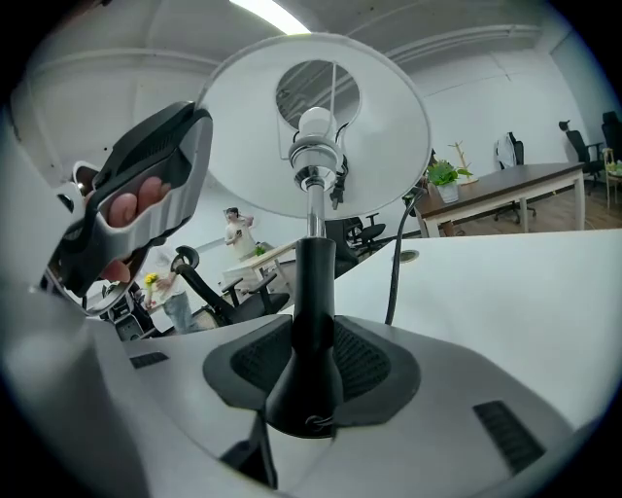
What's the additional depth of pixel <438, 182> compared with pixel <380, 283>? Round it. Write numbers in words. Thirty centimetres
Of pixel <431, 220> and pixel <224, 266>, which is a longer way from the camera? Pixel <224, 266>
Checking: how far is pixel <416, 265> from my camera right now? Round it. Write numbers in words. Twenty-eight centimetres
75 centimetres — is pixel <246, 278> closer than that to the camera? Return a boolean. False
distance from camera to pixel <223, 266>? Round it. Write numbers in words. Three hundred eighty-two centimetres
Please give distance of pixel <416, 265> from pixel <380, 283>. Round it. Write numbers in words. Nine centimetres
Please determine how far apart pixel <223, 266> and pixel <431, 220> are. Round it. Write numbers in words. Four hundred fifty-six centimetres
